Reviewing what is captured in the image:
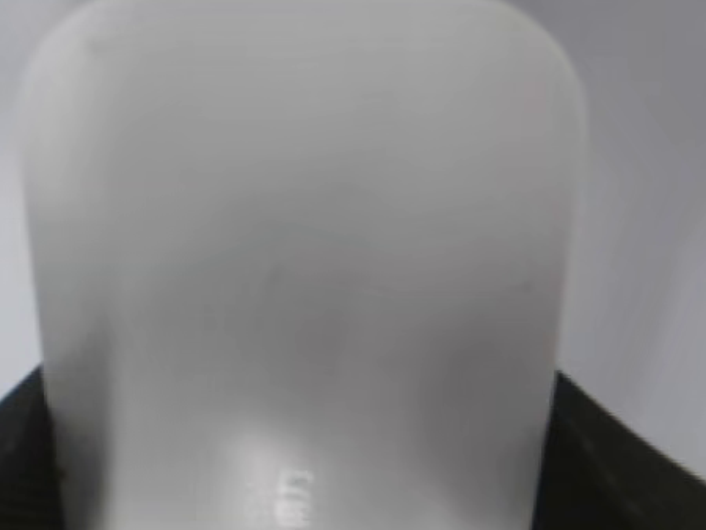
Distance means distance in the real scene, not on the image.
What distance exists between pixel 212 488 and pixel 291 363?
0.02m

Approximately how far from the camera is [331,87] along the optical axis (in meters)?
0.09

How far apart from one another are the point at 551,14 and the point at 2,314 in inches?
5.04

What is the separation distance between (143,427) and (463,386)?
1.61 inches

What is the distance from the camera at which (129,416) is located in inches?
3.80

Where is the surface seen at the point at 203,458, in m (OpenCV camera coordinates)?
(-0.019, 0.025, 0.099)

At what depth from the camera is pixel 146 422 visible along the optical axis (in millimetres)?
97

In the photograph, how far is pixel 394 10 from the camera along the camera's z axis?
84mm

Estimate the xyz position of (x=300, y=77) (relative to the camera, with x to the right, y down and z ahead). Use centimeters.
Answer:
(-0.6, -2.1, 8.4)

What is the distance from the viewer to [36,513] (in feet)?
0.29

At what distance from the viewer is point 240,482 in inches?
3.97

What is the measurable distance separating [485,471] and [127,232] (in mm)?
55

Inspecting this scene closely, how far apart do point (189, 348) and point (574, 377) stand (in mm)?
106

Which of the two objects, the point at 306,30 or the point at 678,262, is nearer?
the point at 306,30

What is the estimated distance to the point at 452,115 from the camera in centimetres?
8.9

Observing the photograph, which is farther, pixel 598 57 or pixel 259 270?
pixel 598 57

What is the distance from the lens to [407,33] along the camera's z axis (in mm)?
85

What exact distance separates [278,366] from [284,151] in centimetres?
2.7

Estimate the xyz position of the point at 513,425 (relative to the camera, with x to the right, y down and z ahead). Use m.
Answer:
(0.021, 0.021, 0.102)

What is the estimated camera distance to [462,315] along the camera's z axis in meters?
0.10
